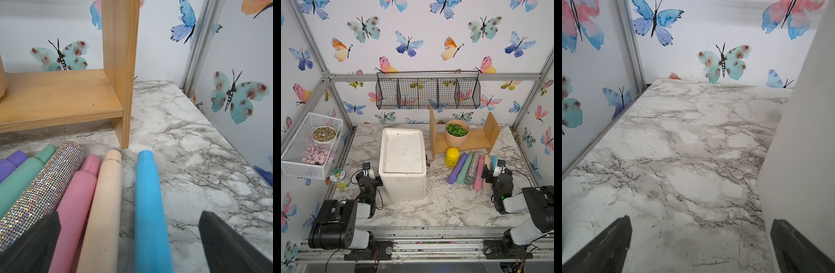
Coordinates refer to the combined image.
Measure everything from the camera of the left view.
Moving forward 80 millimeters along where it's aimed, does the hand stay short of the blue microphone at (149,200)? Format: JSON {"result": false}
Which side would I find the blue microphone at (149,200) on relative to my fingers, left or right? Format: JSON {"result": "right"}
